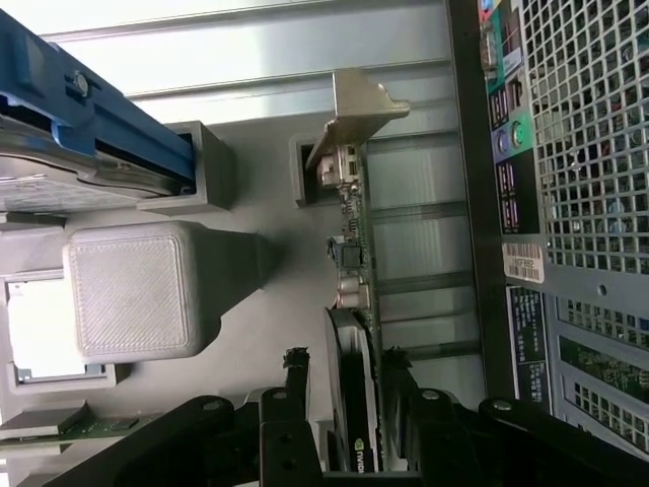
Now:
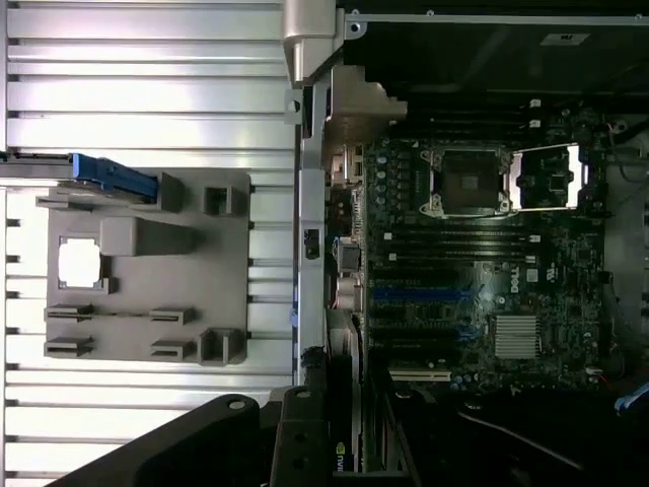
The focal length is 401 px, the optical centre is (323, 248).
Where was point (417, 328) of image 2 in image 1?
out of view
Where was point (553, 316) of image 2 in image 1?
out of view
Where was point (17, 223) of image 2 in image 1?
out of view
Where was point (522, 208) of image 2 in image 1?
out of view
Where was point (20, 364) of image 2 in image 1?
out of view
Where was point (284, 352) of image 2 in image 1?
hidden
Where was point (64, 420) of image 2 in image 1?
out of view
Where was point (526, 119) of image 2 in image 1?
out of view
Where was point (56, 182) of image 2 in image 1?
out of view
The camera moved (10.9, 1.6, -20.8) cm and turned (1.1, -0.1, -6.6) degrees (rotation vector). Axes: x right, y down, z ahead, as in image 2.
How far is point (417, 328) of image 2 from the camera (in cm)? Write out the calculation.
Match in image 1: out of view, so can't triangulate
Estimated depth: about 41.3 cm
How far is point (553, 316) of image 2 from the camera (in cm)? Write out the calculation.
Match in image 1: out of view, so can't triangulate
Estimated depth: about 41.2 cm
